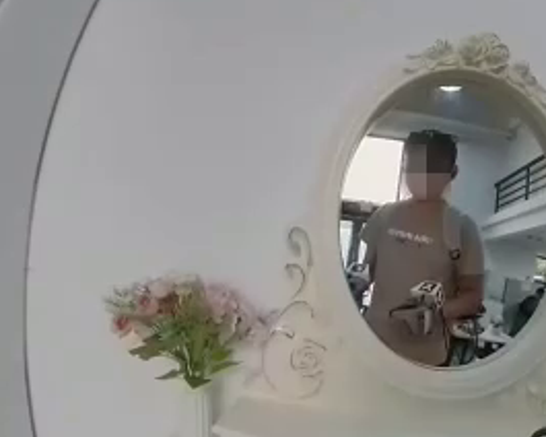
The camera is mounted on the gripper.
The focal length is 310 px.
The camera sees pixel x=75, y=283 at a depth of 69.0 centimeters.
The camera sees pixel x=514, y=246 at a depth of 48.9 centimeters.
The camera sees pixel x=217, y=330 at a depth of 50.4 centimeters.
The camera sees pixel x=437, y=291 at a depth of 49.9 centimeters.
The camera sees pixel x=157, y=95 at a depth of 71.2 centimeters.
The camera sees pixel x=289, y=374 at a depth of 50.1 centimeters.
